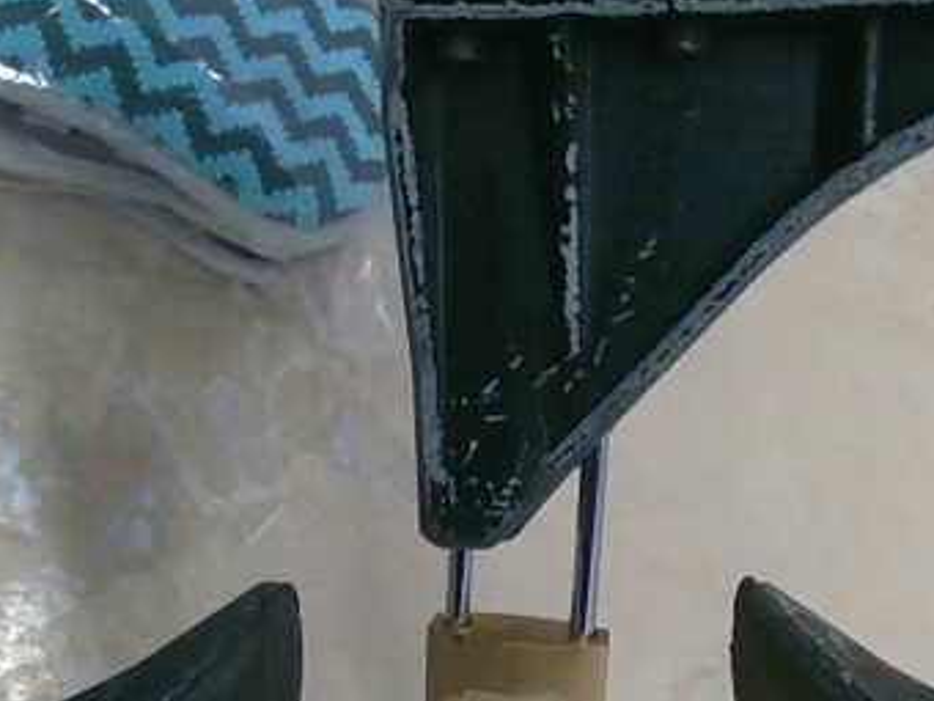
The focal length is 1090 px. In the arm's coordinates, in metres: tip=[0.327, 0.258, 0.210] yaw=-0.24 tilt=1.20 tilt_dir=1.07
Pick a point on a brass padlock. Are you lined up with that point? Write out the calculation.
Brass padlock: pixel (517, 685)
Where the gripper would land if lowered vertically: (145, 678)
Error right in the image ≈ 0.015 m
Error up in the image ≈ -0.009 m
Image right, in the arm's axes = (cos(yaw), sin(yaw)) = (cos(-0.24), sin(-0.24)) = (0.971, -0.238)
Image up, in the arm's axes = (-sin(yaw), cos(yaw)) = (0.238, 0.971)
Move = error right × image right + error up × image up = 0.015 × (0.971, -0.238) + (-0.009) × (0.238, 0.971) = (0.012, -0.012) m
New position = tip + move = (0.327, 0.258) + (0.012, -0.012) = (0.339, 0.246) m
Length of the move = √(0.012² + (-0.012)²) = 0.017 m
Lined up (within 0.02 m)? 0.017 < 0.02, so yes
